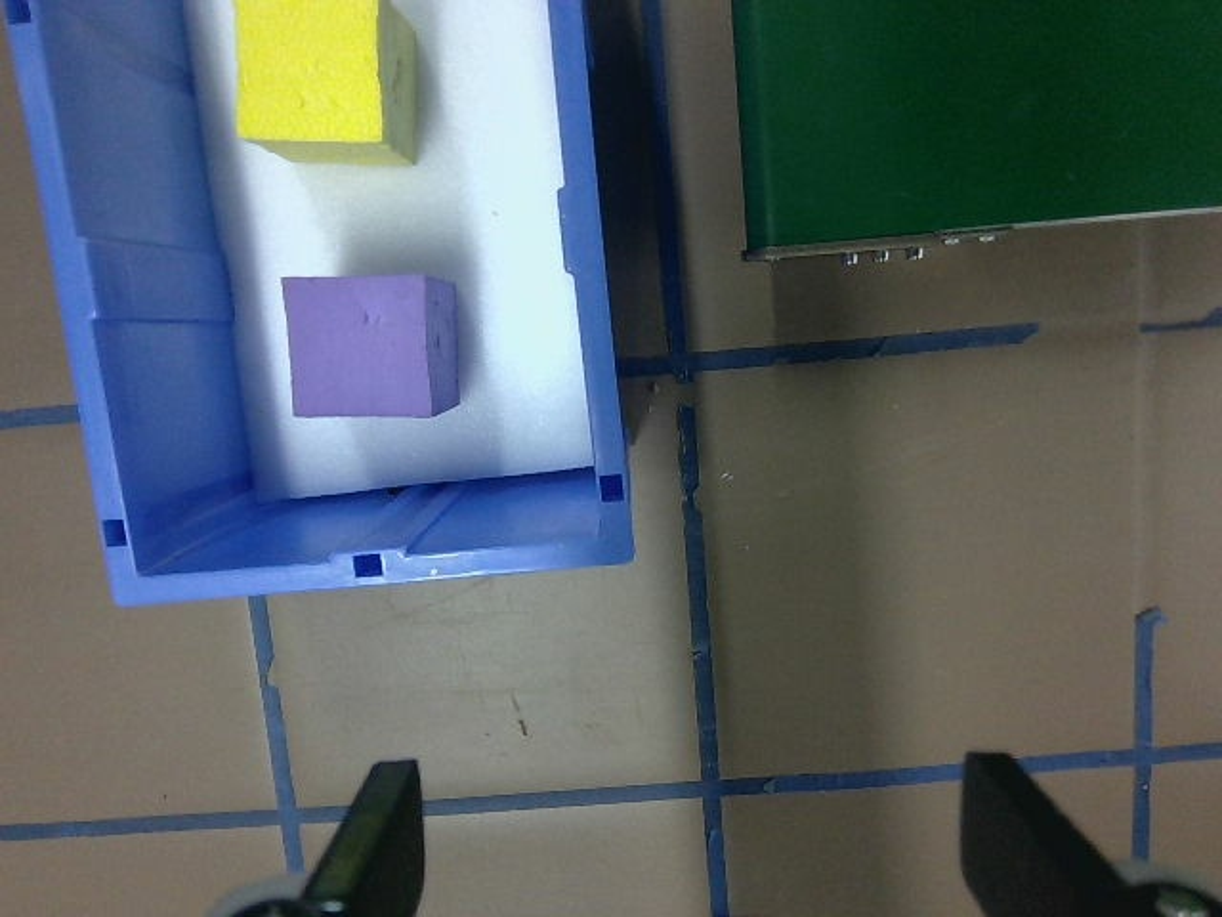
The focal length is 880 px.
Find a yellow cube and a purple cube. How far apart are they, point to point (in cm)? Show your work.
Yellow cube: pixel (321, 73), depth: about 34.9 cm
Purple cube: pixel (367, 344), depth: about 36.5 cm
Gap across the image: about 10.6 cm
Depth gap = 36.5 - 34.9 = 1.6 cm
Distance = sqrt(gap across the image^2 + depth gap^2) = sqrt(10.6^2 + 1.6^2) = 10.7 cm
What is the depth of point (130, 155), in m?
0.36
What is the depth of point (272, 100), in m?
0.35
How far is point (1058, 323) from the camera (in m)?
0.45
